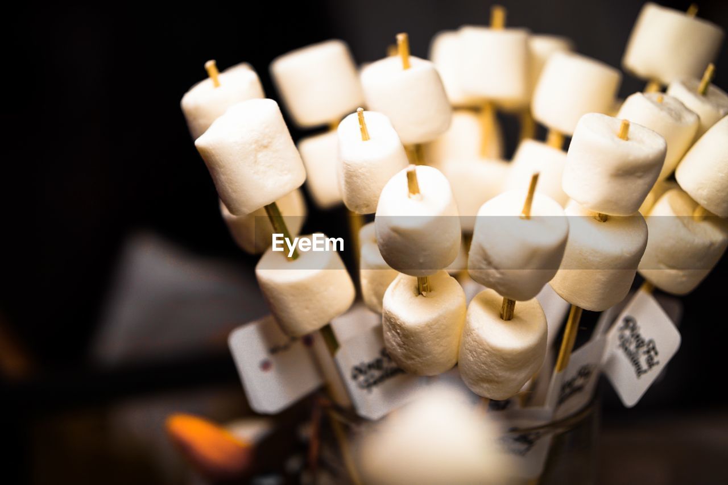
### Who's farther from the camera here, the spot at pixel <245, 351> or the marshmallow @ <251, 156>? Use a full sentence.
Between the spot at pixel <245, 351> and the marshmallow @ <251, 156>, the one lying at greater depth is the spot at pixel <245, 351>.

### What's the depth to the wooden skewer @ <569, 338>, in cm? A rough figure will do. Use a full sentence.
From the lens, the wooden skewer @ <569, 338> is about 27 centimetres away.

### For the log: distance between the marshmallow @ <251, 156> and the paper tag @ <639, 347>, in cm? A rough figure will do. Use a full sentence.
Taking depth into account, the marshmallow @ <251, 156> and the paper tag @ <639, 347> are 13 centimetres apart.

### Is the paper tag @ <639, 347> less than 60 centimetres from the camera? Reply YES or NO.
YES

